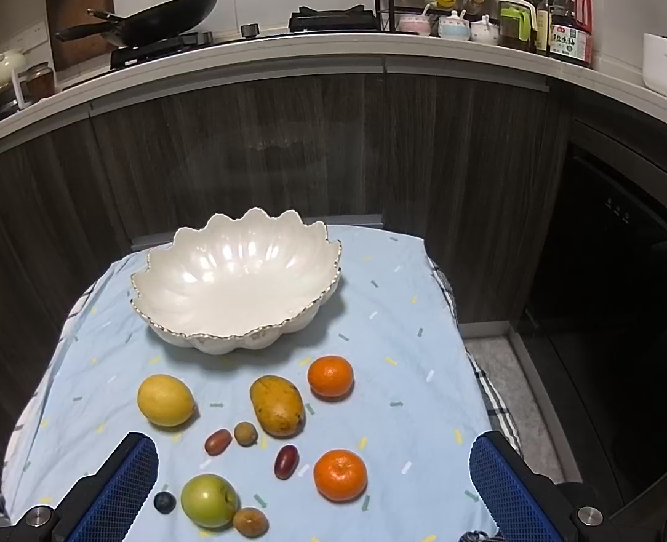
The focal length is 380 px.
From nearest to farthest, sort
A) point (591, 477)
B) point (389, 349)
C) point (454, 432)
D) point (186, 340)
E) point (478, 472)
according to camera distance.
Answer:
1. point (478, 472)
2. point (454, 432)
3. point (186, 340)
4. point (389, 349)
5. point (591, 477)

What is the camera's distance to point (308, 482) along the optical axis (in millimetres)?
303

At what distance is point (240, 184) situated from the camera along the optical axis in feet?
2.491

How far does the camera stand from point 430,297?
1.641 feet

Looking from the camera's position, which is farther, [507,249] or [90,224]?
[507,249]

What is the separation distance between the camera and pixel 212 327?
47.2 centimetres

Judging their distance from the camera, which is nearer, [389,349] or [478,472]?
[478,472]

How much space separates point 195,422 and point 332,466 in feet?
0.532

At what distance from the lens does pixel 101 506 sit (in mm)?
62

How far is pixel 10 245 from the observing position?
29.56 inches

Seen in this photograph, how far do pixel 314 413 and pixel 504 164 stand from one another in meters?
0.670

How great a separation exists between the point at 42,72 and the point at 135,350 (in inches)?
45.39

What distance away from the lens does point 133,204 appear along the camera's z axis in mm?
756

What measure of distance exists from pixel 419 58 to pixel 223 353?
0.611 meters

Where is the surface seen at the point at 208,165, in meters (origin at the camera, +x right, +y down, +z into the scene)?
(-0.249, -0.221, 0.727)

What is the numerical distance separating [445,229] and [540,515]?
82.5 cm

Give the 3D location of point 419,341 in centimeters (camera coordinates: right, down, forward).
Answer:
(10.3, 8.2, 43.6)

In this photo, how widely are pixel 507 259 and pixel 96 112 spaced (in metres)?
1.002

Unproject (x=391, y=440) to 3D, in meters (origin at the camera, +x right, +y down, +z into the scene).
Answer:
(0.057, 0.160, 0.335)

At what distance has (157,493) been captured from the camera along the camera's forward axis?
0.938ft

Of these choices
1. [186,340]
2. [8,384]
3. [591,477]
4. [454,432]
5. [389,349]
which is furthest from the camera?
[8,384]

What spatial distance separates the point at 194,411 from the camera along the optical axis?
1.211 ft
